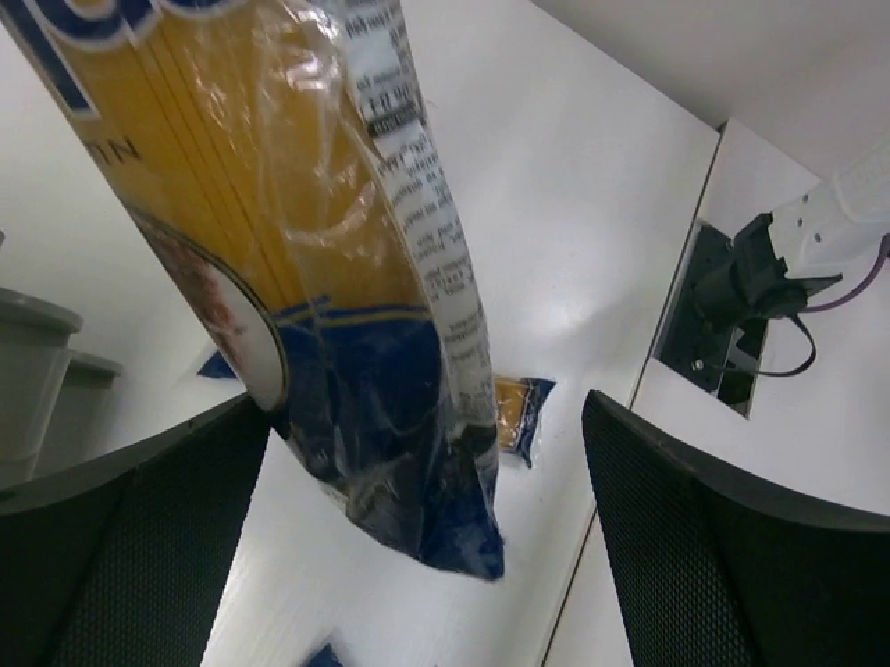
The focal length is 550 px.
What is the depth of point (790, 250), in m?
0.455
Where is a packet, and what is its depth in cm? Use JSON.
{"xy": [255, 131], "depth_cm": 7.5}
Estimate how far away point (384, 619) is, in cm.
41.9
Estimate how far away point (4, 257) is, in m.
0.411
